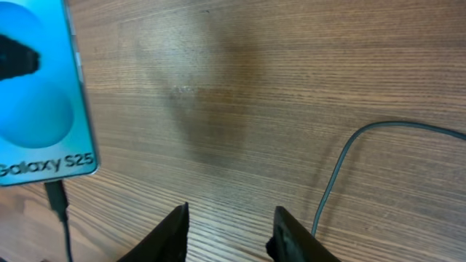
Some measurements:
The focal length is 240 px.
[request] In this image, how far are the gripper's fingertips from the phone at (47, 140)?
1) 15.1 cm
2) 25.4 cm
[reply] 1) 15.1 cm
